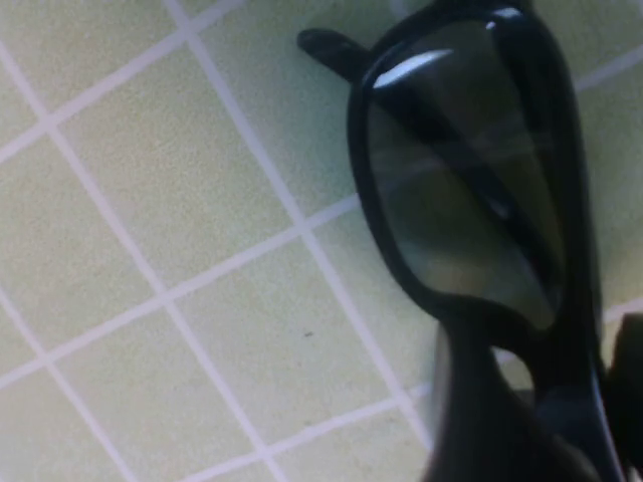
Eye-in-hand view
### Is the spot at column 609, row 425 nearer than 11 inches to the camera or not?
Yes.

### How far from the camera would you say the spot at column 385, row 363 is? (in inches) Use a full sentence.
The z-distance from the camera to the spot at column 385, row 363 is 5.5 inches.

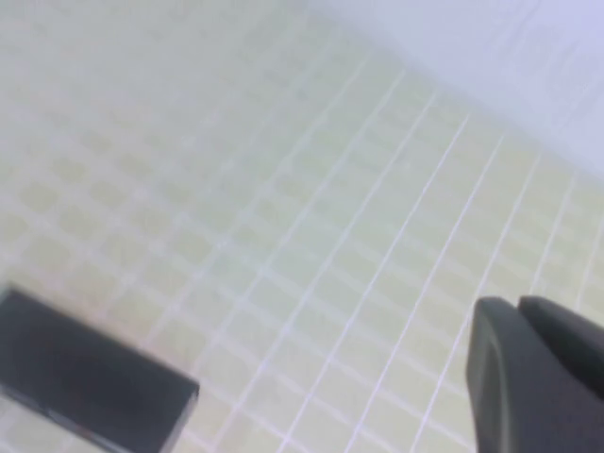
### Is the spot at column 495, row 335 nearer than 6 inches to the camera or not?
Yes.

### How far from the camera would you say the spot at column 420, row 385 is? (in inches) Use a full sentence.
The z-distance from the camera to the spot at column 420, row 385 is 21.1 inches.

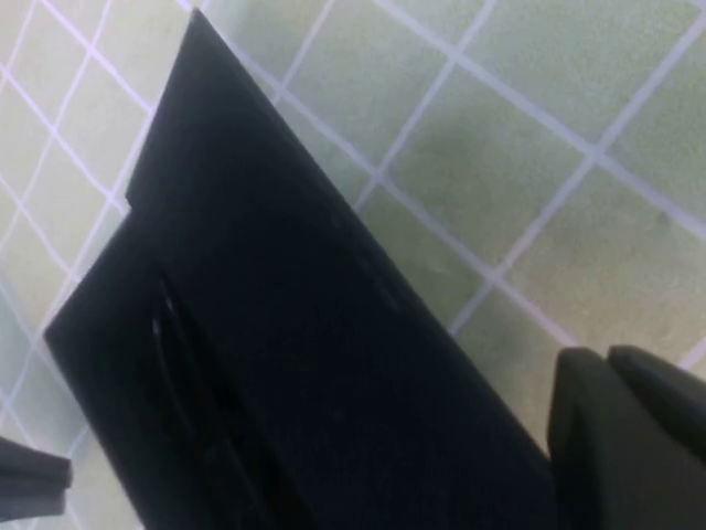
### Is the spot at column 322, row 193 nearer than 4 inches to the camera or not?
No.

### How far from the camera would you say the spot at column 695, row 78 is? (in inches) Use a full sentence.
The z-distance from the camera to the spot at column 695, row 78 is 6.9 inches.

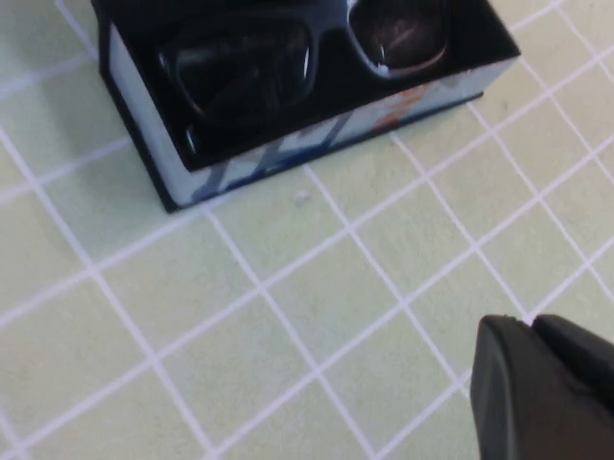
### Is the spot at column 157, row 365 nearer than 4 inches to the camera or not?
No.

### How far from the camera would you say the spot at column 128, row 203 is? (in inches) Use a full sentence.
The z-distance from the camera to the spot at column 128, row 203 is 9.0 inches.

